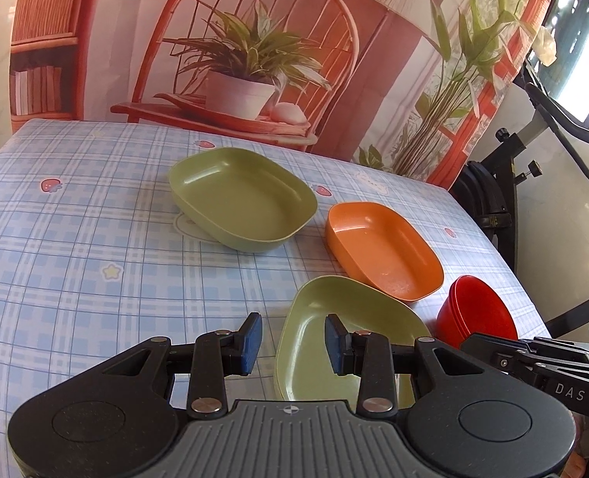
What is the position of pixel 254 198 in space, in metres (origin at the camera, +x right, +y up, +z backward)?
(-0.042, 0.043, -0.308)

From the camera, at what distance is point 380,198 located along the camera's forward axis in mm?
440

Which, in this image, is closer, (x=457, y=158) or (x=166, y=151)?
(x=166, y=151)

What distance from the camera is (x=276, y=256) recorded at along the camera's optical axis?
26.9 cm

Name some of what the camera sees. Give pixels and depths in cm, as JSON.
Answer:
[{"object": "checked counter", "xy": [84, 241], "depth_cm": 19.5}]

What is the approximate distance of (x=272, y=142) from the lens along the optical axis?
1.944ft

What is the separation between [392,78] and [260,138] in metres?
0.32

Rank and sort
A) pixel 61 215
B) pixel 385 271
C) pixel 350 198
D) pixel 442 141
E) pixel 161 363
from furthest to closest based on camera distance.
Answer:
pixel 442 141
pixel 350 198
pixel 385 271
pixel 61 215
pixel 161 363

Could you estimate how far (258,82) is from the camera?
484 millimetres

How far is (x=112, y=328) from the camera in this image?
0.16 meters

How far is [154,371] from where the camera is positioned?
0.07 metres

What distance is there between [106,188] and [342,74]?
0.47m

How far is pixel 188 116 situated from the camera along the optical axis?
501 mm

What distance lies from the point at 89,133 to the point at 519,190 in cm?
127.7

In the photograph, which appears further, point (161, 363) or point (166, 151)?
point (166, 151)

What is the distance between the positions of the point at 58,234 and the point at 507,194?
3.327 ft

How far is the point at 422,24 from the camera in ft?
1.43

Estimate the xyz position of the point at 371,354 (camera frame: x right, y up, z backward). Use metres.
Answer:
(0.024, -0.035, -0.083)
